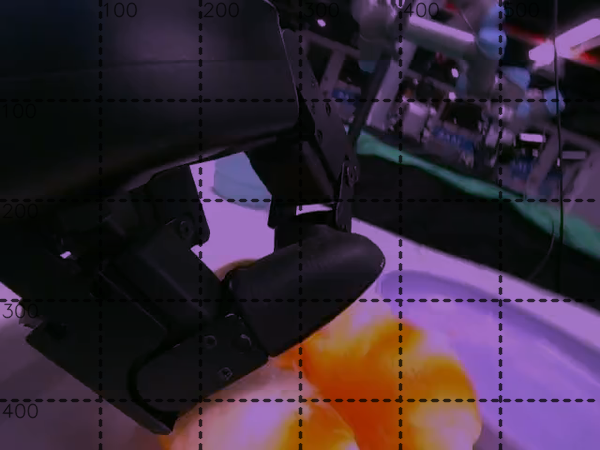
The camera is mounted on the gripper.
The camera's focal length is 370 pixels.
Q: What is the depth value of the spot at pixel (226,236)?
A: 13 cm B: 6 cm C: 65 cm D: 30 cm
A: D
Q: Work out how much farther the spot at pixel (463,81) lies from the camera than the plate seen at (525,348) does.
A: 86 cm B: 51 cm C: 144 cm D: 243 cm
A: A
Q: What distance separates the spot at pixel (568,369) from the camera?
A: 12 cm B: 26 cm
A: B
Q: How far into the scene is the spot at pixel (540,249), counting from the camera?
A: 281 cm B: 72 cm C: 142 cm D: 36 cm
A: B
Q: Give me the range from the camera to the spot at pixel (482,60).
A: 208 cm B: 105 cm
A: B
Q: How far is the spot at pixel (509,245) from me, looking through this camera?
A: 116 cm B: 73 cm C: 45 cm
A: B
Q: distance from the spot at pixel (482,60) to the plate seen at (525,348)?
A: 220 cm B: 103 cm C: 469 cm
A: B
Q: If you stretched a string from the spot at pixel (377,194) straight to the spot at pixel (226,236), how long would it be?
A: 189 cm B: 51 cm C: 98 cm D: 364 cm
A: B
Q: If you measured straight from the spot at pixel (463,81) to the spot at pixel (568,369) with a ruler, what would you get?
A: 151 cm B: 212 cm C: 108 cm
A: C
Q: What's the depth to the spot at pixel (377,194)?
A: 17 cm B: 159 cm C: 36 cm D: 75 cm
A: D
